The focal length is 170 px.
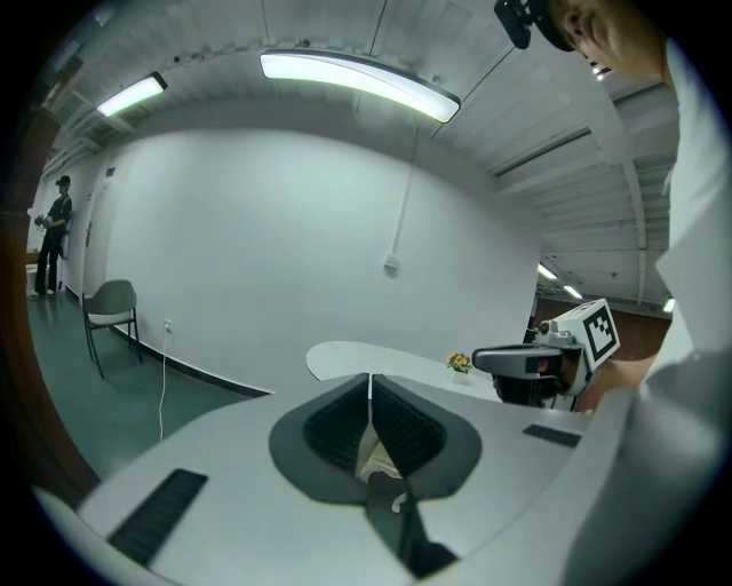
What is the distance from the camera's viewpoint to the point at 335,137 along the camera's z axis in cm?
115.0

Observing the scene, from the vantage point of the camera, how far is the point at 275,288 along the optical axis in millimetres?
1172

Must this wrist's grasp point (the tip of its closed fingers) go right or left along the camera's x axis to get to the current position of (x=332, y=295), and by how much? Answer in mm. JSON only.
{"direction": "left", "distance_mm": 265}

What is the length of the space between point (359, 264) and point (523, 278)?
1.887 m

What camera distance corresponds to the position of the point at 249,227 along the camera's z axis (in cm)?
110.0

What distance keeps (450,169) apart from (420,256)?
93.6 cm

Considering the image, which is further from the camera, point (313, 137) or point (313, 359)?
point (313, 137)

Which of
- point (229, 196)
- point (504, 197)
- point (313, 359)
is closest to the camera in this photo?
point (313, 359)

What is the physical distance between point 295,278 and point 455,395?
4.145 feet

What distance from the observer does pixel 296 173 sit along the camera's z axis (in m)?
1.126

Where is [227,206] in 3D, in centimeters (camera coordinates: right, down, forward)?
(-109.2, -66.4, 104.6)

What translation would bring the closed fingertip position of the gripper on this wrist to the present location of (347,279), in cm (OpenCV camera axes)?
(-15.6, -14.0, 114.7)

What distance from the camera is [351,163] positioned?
1.190 m

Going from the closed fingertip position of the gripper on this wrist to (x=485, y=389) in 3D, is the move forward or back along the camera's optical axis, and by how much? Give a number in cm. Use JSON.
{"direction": "forward", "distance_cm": 60.8}

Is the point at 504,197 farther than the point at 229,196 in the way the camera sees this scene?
Yes

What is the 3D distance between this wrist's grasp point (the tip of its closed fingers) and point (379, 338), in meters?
1.262

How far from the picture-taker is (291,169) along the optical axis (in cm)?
111.6

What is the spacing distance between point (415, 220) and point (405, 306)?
69.9cm

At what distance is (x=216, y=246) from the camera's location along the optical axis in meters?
1.059

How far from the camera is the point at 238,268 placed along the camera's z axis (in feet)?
3.635

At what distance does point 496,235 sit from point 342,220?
5.004 feet

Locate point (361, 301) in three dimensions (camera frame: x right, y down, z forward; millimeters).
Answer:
(-40, 75, 1287)

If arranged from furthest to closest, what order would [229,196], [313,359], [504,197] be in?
[504,197] → [229,196] → [313,359]

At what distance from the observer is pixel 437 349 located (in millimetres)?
1428

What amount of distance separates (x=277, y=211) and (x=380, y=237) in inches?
31.49

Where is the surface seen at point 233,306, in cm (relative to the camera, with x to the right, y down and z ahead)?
(-101.2, 11.1, 111.9)

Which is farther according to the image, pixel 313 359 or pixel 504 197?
pixel 504 197
